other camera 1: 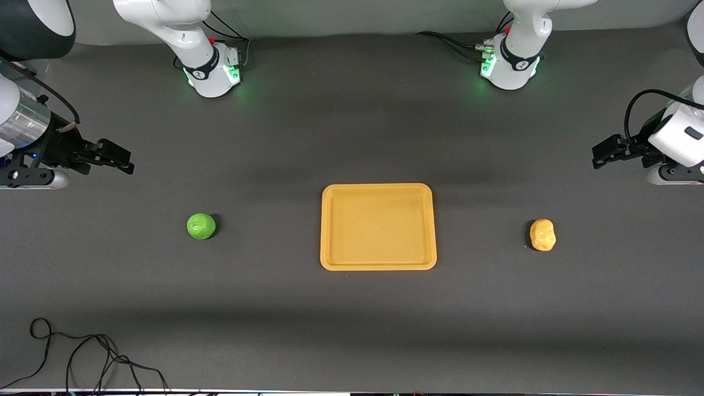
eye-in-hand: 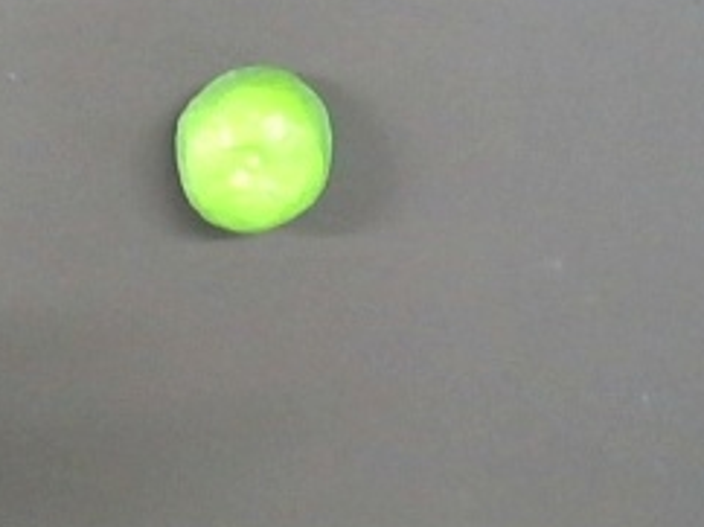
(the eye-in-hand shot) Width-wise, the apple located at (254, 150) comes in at seventy-two millimetres.
